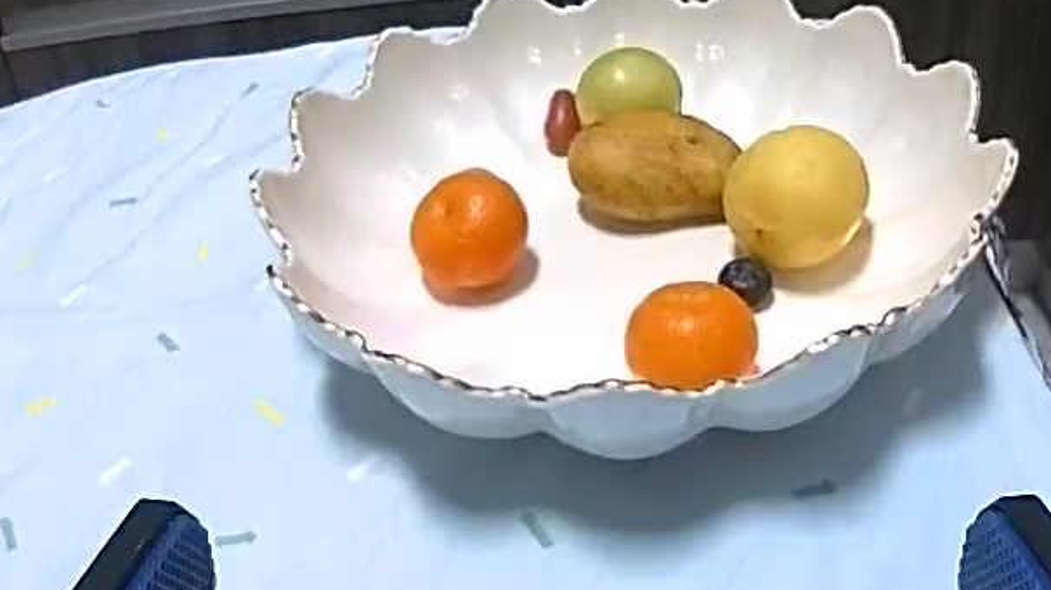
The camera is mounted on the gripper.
Question: If x were measured rightward from the left edge, which of the yellow lemon and the image centre would have the higher x, the object or the centre?
Answer: The object.

Question: Would the yellow lemon be cut away before the middle if you cropped the photo bit by bit from its right side?
Answer: Yes.

